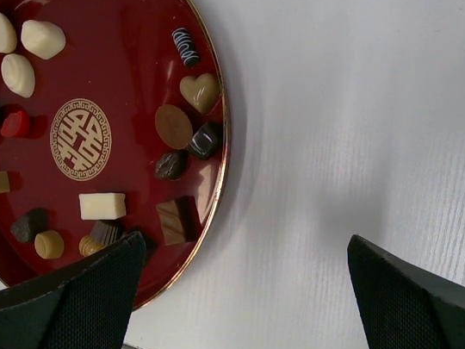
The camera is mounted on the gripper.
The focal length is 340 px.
<question>Coming at the tan heart from the same side as the tan round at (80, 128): is that the left or right in the camera image?</question>
<answer>left</answer>
<question>Which side of the photo is the tan round on, right or left?</question>
<answer>left</answer>
